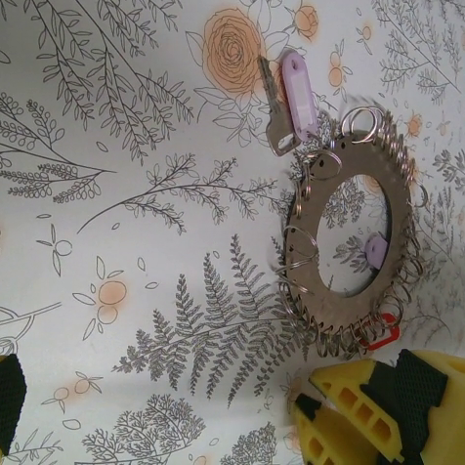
Prompt: If objects are stored in an array ordered by image column, with index 0 at the left, which gets index 0: the lilac-tagged key @ [293, 64] or the red tag @ [394, 333]?
Response: The lilac-tagged key

Prompt: Sweeping upward from the bottom border of the picture, would the lilac-tagged key @ [293, 64] be reached before the lilac tag @ [376, 247]?
Response: No

Prompt: Would someone who claims the lilac tag @ [376, 247] lies left of the image centre be mistaken?
Response: Yes

Prompt: Moving straight at a fixed speed, which of the lilac-tagged key @ [293, 64] or the red tag @ [394, 333] would take the camera more seconds to touch?
Response: The red tag

Prompt: If objects are stored in an array ordered by image column, with index 0 at the left, which gets index 0: the lilac-tagged key @ [293, 64] or the red tag @ [394, 333]?
Response: The lilac-tagged key

Prompt: Where, left or right, would the lilac tag @ [376, 247] be in a left-right mirrored copy of the picture?
Response: Left

